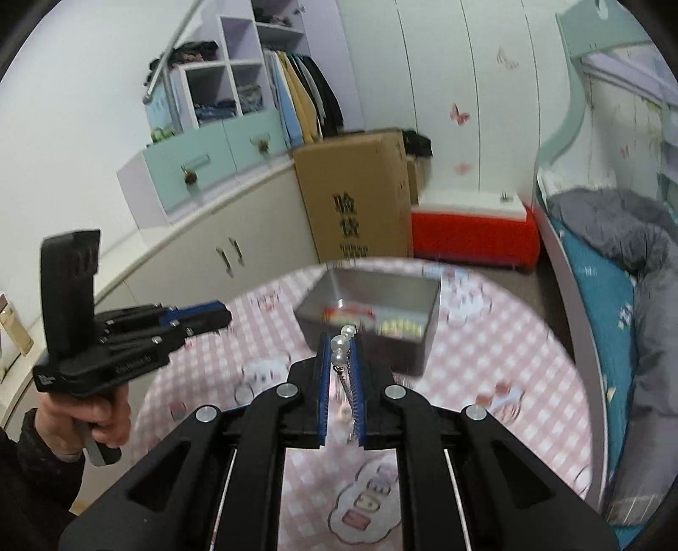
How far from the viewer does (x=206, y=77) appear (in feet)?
2.66

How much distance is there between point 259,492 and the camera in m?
0.04

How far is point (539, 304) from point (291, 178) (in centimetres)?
143.2

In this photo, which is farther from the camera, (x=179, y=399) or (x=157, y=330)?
(x=179, y=399)

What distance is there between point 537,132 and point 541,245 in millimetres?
690

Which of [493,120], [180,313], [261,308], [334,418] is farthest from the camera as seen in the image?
[493,120]

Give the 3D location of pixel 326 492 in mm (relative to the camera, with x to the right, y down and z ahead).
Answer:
(-11, 191, 172)

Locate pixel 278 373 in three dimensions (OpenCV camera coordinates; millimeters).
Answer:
(-73, 118, 296)

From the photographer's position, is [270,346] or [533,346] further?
[270,346]

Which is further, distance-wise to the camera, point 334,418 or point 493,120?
point 493,120

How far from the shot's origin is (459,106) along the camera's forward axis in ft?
3.88

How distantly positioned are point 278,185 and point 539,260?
63.50 inches

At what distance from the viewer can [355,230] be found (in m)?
1.20

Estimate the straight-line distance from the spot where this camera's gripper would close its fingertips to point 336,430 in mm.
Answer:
150

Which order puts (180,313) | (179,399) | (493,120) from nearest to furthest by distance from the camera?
(180,313) → (179,399) → (493,120)

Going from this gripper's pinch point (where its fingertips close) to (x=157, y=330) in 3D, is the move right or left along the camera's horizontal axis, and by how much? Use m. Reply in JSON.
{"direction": "left", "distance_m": 0.127}

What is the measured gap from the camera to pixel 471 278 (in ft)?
1.15

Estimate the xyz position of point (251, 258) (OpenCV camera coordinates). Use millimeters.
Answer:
(-346, -70, 1002)

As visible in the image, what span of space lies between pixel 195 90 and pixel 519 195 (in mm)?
1928

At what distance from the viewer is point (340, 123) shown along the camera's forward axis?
1406 mm

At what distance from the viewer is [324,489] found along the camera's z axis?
0.17 meters

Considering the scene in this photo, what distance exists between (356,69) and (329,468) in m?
1.83

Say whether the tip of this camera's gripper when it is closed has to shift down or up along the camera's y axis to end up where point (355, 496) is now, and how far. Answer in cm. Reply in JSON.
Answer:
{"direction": "down", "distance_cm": 15.4}

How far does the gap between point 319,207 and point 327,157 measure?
0.26 m

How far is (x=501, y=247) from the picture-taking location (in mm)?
1258

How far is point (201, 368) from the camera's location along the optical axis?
0.32m

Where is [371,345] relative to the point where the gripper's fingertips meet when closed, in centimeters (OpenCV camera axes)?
(3.2, 3.2, 12.1)
